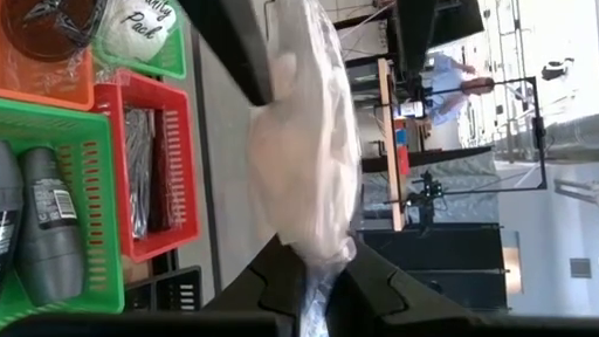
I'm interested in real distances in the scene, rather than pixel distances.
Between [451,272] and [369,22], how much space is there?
2.440m

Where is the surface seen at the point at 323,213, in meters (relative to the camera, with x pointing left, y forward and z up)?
(-0.005, 0.077, -0.009)

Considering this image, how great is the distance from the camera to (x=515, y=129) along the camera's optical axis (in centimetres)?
346.5

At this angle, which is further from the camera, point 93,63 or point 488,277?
point 488,277

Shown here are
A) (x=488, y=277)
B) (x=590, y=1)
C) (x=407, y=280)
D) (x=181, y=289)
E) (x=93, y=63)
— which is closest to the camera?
(x=407, y=280)

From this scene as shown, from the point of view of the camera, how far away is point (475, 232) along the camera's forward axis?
1995 mm

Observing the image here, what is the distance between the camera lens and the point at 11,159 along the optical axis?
22.6cm

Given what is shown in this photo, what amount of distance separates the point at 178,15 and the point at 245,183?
201.9 cm

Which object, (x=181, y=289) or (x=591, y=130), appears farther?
(x=591, y=130)

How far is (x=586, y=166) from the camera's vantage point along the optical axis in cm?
330.1

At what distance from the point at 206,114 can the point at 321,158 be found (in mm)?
2029

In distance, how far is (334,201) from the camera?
3.09 inches

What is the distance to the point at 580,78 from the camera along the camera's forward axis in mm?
3280

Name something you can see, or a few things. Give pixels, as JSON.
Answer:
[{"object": "clear packet", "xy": [304, 136]}]

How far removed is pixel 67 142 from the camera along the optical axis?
11.20 inches

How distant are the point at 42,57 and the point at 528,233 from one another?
154.39 inches

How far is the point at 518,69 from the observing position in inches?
136.31

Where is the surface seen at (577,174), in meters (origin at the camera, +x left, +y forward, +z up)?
(-2.338, 3.327, -0.055)
